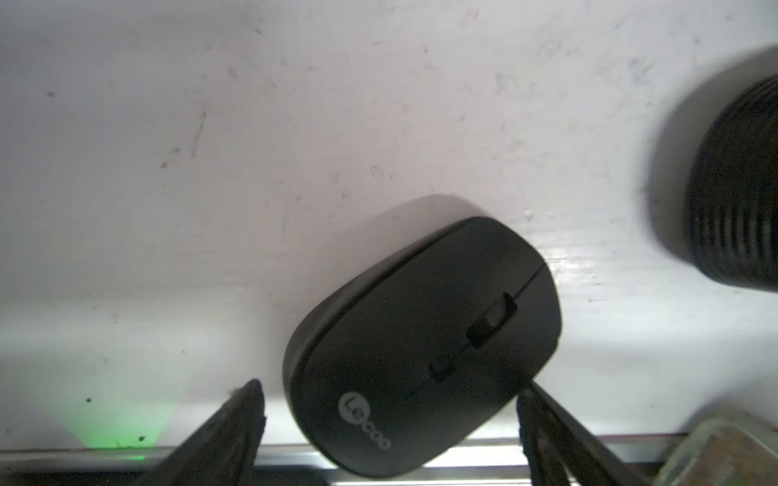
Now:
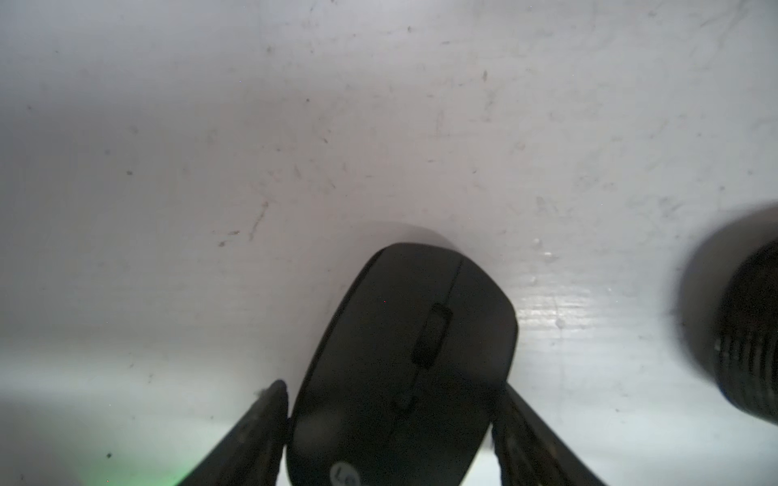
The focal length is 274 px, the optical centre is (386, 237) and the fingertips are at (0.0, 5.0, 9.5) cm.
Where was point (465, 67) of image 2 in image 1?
out of view
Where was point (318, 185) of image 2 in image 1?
[256, 84]
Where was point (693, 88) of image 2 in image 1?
out of view
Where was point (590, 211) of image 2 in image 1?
[554, 84]
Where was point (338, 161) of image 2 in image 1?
[275, 56]
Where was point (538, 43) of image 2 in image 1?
out of view
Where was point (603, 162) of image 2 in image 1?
[565, 24]
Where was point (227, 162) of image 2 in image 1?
[154, 68]
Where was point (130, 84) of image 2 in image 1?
out of view
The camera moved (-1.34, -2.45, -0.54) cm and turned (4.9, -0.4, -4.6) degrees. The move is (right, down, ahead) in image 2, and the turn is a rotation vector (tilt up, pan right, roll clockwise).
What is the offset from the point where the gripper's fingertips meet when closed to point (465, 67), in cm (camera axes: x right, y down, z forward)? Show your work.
Same point in image 1: out of view, so can't triangulate
Depth: about 9.0 cm
Right of the camera: about 2.6 cm
Down from the camera: about -5.2 cm
From the fingertips = (right, down, depth) - fingertips = (2.6, -5.2, 9.0) - (0.0, 5.0, 9.5) = (2.6, -10.2, -0.5) cm
Between the fingers? no
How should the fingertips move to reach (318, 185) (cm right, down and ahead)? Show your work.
Same point in image 1: (256, 84)
Lens distortion: small
Corrected for the turn = (256, 84) rotated by (-4.9, 0.4, 4.6) degrees = (275, 105)
Shift in y = 105 - 185 = -80 px
Pixels from centre = 105 - 237 = -132 px
Depth = (focal length * move down - pixels from centre * move ahead) / shift = (274 * (-2.45) - (-132) * (-0.54)) / (-80) = (-671.3 - 71.28) / (-80) = -742.58 / (-80) = 9.3 cm
Right of the camera: about -2.3 cm
Down from the camera: about -1.6 cm
From the fingertips = (right, down, depth) - fingertips = (-2.3, -1.6, 9.3) - (0.0, 5.0, 9.5) = (-2.3, -6.6, -0.2) cm
Between the fingers? no
